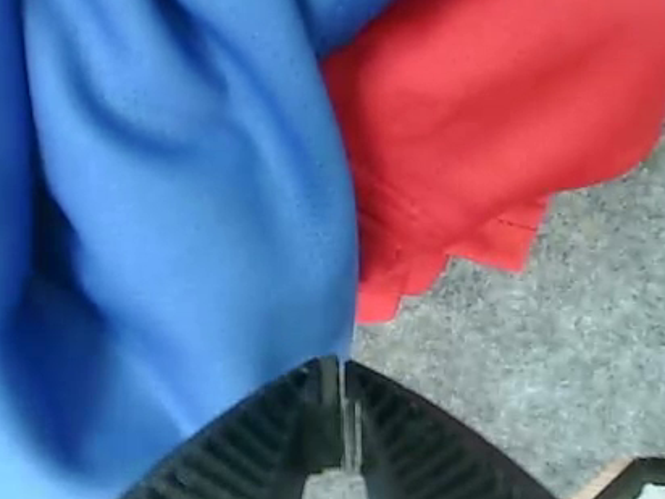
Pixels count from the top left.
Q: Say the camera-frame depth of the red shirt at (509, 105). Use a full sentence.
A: The range from the camera to the red shirt at (509, 105) is 5.0 in.
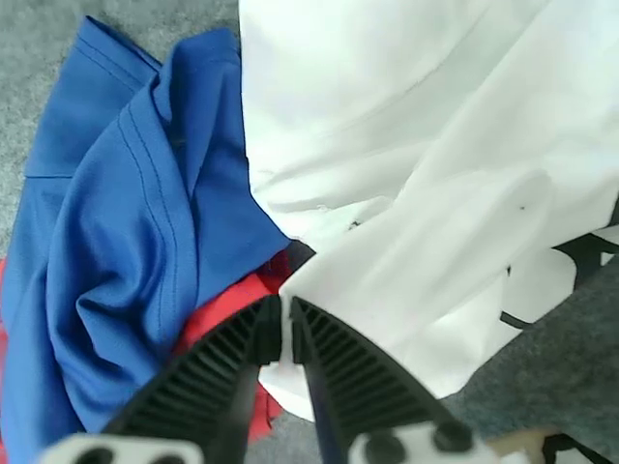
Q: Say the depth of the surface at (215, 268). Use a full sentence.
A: The range from the camera to the surface at (215, 268) is 7.9 in.
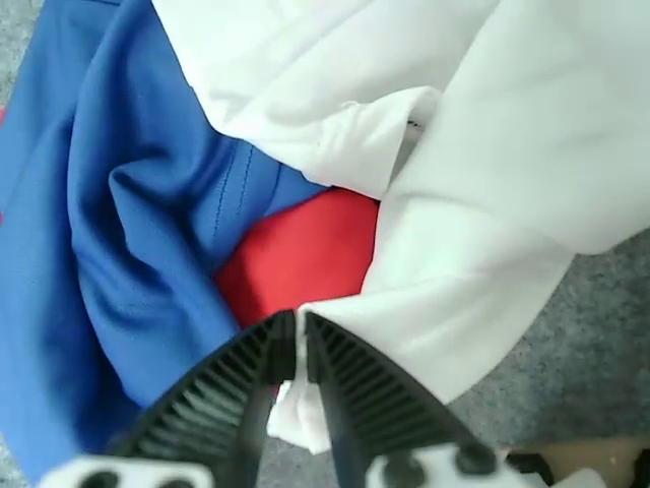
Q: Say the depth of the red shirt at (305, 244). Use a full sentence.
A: The range from the camera to the red shirt at (305, 244) is 6.3 in.
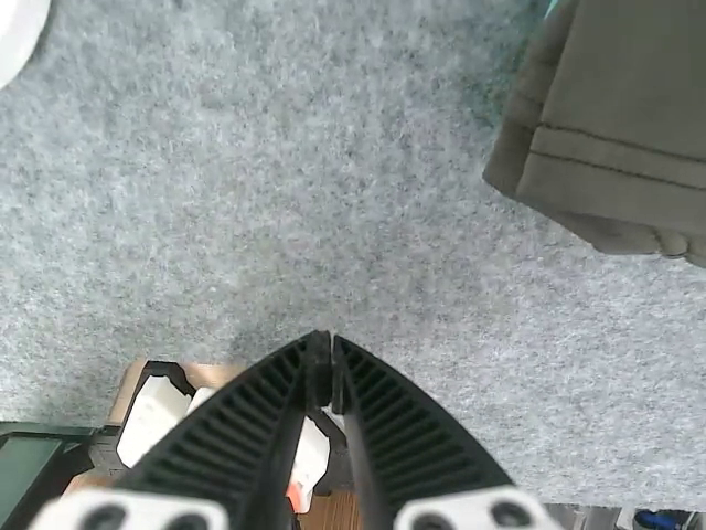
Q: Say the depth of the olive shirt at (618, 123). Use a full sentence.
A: The range from the camera to the olive shirt at (618, 123) is 4.7 in.
